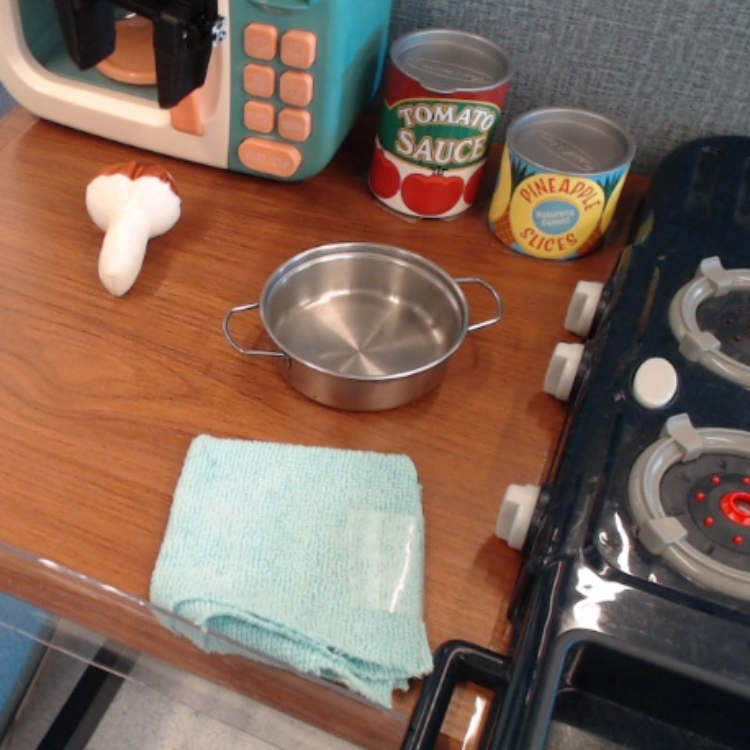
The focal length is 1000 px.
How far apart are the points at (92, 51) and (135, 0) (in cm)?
5.0
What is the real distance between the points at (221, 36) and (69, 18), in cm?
8.1
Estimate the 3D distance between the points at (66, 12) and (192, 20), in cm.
7.2
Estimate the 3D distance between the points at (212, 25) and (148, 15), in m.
0.036
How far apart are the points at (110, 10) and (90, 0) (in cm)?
1.7
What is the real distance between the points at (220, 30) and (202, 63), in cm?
3.2
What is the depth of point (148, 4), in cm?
44.7
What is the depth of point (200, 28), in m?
0.437
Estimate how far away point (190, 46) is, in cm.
44.5
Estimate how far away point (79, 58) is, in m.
0.488
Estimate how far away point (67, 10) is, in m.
0.469
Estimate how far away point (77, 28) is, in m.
0.477
